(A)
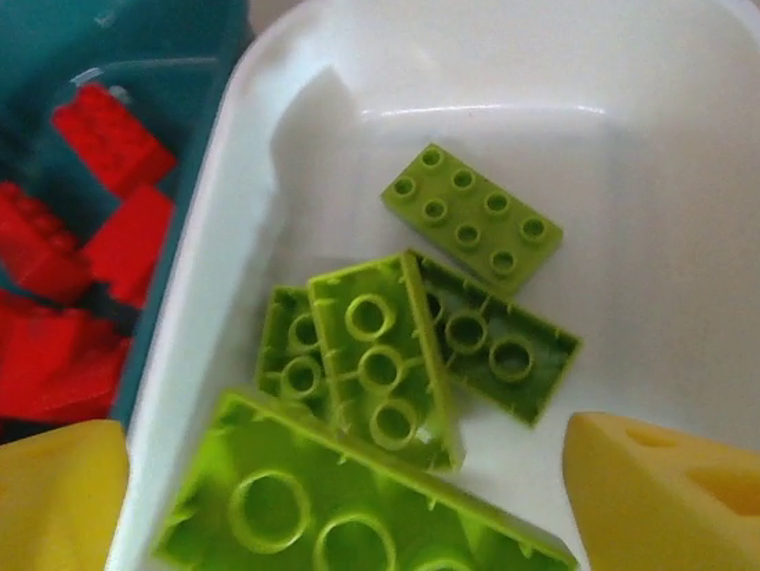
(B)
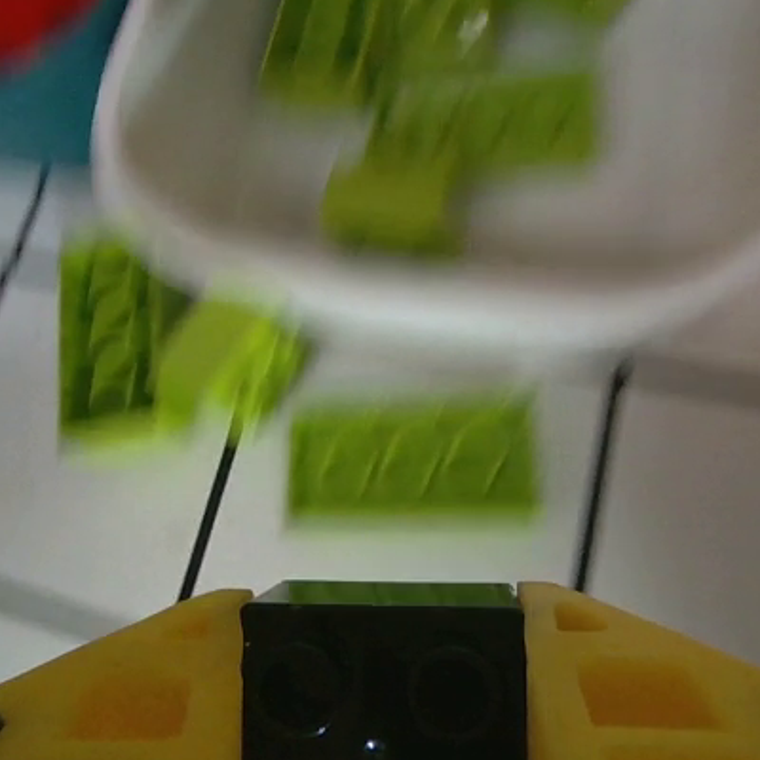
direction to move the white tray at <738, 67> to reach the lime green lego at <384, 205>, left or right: left
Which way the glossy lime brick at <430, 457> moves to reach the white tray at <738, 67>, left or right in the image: right.
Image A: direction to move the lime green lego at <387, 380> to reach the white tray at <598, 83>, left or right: right
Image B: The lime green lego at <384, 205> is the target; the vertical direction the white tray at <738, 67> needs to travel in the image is down.
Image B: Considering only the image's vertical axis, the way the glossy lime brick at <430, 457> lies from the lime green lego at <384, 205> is down.
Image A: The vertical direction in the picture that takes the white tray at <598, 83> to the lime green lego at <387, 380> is down.
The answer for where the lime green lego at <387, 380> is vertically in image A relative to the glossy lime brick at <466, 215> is down.
